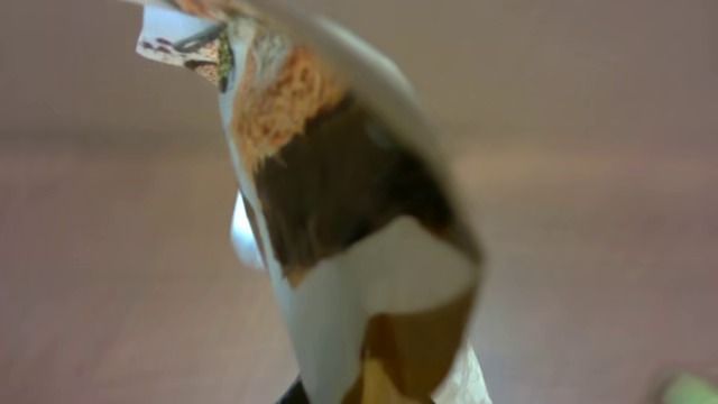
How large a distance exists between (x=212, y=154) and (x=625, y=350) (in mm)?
501

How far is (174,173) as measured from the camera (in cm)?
48.3

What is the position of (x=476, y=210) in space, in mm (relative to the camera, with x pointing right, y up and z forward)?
(138, -12, 417)

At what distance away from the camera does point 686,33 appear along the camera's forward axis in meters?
0.333

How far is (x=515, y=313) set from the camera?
34.5 centimetres

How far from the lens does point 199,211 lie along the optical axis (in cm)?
44.2

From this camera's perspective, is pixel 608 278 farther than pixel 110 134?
No

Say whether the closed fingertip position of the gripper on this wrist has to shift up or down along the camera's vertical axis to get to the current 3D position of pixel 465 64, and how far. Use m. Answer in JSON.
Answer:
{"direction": "up", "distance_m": 0.173}

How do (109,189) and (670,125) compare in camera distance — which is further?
(109,189)

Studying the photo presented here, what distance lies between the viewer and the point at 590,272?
14.34 inches

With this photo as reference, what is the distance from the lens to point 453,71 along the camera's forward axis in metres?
0.375

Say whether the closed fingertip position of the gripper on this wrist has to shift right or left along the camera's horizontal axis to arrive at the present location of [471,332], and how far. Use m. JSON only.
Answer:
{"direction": "right", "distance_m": 0.108}

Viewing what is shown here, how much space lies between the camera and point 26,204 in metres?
0.468

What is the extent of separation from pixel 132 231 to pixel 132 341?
136 millimetres

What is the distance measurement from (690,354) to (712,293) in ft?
0.237

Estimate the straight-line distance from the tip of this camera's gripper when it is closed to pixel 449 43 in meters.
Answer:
0.329

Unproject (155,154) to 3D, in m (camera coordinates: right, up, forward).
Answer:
(-0.271, 0.062, 0.490)

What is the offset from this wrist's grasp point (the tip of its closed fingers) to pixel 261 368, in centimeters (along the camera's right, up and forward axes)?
(-8.5, -11.9, 23.6)

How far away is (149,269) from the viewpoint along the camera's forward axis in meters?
0.400

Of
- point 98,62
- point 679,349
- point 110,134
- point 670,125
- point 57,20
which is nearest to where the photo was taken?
point 679,349

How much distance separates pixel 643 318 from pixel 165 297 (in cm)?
46.9

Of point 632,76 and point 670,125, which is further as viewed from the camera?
point 670,125

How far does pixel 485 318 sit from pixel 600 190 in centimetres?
21.8

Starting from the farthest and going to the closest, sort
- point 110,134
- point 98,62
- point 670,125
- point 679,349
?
point 110,134 → point 670,125 → point 98,62 → point 679,349

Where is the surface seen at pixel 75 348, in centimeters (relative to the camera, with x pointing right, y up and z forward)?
(-27.4, -14.5, 35.3)

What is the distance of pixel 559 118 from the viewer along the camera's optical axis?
41.8 cm

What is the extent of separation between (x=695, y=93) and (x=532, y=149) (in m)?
0.165
